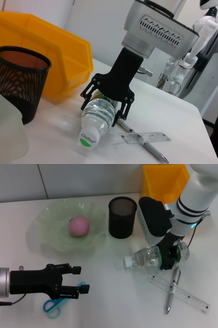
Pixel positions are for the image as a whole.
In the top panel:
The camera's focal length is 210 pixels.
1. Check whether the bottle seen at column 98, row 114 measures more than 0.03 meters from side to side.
yep
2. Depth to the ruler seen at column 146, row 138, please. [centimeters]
The estimated depth of the ruler seen at column 146, row 138 from the camera is 44.7 centimeters.
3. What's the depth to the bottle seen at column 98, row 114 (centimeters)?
The estimated depth of the bottle seen at column 98, row 114 from the camera is 36.1 centimeters.
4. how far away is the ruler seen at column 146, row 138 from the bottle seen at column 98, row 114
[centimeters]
The real-world distance between the bottle seen at column 98, row 114 and the ruler seen at column 146, row 138 is approximately 14.6 centimeters.
